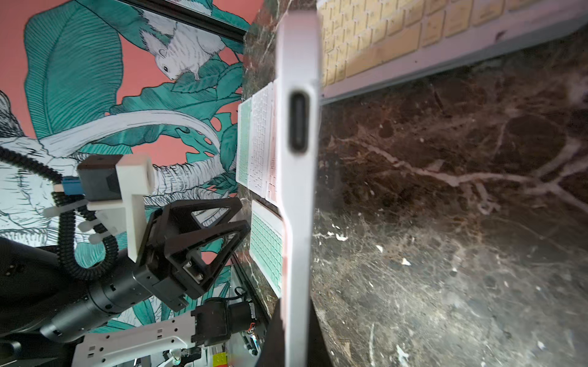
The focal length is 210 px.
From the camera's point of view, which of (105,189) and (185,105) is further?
(185,105)

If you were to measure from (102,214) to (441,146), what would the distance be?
0.949 feet

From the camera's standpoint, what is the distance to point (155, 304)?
714mm

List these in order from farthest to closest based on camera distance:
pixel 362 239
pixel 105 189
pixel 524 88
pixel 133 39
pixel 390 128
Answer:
pixel 133 39 → pixel 362 239 → pixel 390 128 → pixel 105 189 → pixel 524 88

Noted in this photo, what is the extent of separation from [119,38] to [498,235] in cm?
87.5

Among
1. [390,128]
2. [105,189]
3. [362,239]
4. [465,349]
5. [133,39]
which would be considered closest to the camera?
[465,349]

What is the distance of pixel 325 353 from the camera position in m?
0.063

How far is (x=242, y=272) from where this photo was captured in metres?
0.661

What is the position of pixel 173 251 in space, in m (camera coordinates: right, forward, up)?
(-0.106, 0.186, -0.053)

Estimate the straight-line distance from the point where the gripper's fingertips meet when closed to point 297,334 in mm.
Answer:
39

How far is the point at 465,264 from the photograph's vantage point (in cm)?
14.8

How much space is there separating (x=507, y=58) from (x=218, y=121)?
28.72 inches

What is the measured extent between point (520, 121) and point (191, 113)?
757mm

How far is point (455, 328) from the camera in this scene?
0.499 feet

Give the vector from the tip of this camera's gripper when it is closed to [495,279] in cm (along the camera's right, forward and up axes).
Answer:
(13.3, 3.8, -0.4)

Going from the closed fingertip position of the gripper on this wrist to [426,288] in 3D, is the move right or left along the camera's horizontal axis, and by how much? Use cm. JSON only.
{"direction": "right", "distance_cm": 11.2}

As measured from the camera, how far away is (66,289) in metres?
0.180

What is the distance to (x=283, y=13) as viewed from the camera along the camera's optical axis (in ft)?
1.383

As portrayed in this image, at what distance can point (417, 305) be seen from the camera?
177mm

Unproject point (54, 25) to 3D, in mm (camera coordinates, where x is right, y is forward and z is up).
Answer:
(-600, 521, 386)

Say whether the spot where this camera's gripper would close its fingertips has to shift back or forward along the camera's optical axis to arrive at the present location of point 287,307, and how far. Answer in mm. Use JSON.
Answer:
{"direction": "back", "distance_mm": 39}

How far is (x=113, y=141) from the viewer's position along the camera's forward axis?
60.0 centimetres

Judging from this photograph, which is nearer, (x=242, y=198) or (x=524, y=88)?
(x=524, y=88)

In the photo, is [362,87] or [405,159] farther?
[362,87]

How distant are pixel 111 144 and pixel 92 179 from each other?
581 millimetres

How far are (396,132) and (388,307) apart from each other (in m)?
0.159

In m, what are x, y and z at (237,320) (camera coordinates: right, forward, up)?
(-0.132, 0.503, -0.300)
